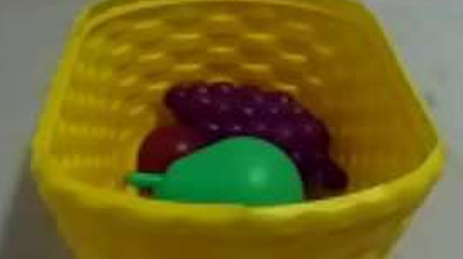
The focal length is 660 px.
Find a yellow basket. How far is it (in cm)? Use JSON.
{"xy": [285, 38], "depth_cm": 43.4}
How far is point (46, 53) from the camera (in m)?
0.580
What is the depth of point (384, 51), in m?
0.358
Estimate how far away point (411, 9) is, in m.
0.633
